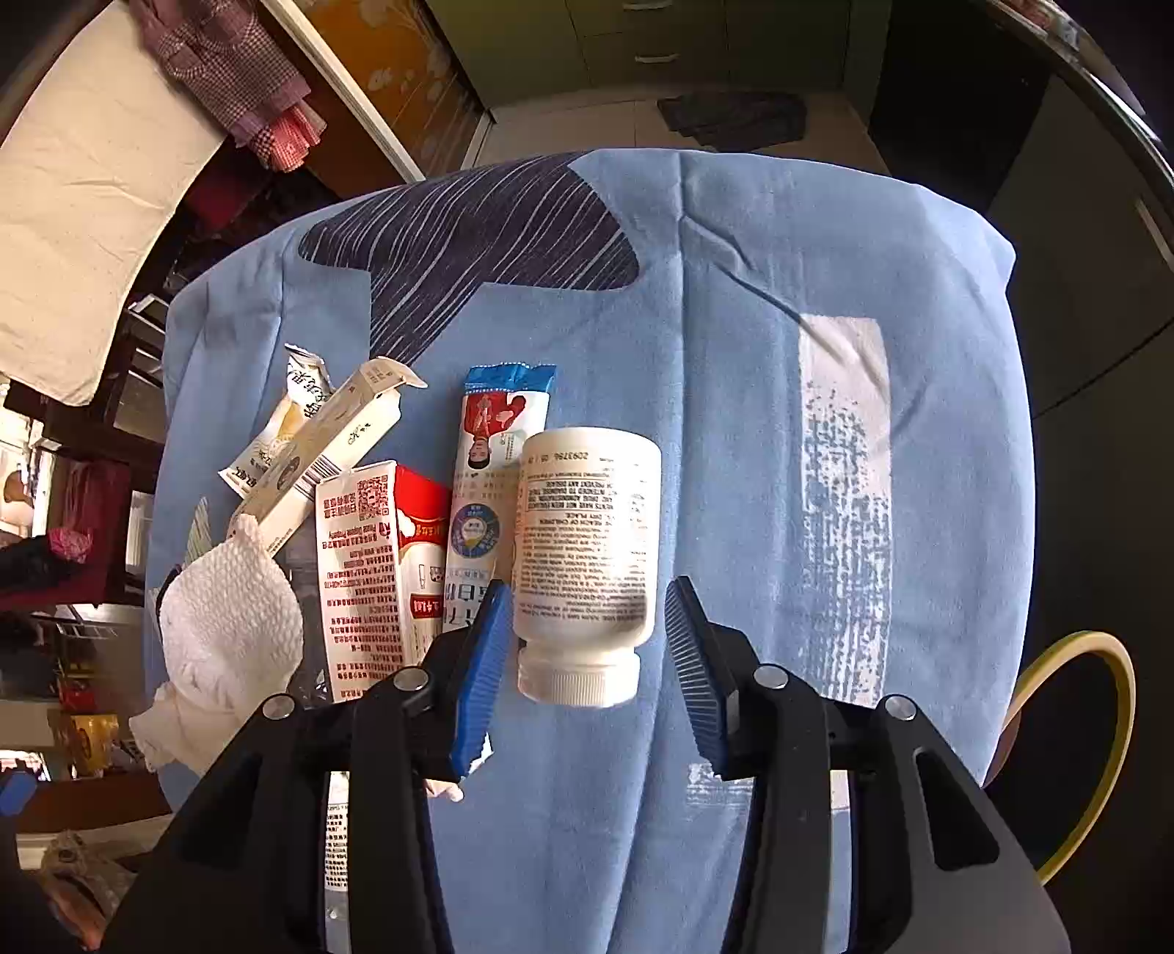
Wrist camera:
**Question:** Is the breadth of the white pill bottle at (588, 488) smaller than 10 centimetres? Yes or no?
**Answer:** yes

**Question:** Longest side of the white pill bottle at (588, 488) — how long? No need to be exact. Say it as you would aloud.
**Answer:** eight centimetres

